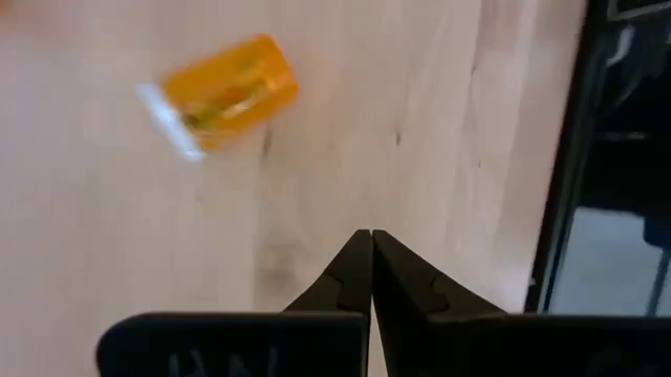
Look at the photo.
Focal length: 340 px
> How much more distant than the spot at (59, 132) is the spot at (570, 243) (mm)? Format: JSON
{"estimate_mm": 106}
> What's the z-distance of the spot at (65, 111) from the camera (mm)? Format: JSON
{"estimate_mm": 177}
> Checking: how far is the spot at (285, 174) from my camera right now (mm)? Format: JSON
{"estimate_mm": 215}
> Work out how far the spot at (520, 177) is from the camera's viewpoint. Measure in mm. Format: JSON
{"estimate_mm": 267}
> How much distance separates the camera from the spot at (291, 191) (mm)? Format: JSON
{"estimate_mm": 218}
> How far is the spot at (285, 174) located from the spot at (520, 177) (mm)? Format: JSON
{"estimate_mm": 184}
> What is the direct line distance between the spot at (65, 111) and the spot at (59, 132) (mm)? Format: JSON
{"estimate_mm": 12}
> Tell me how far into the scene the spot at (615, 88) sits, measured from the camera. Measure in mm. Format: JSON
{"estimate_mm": 260}
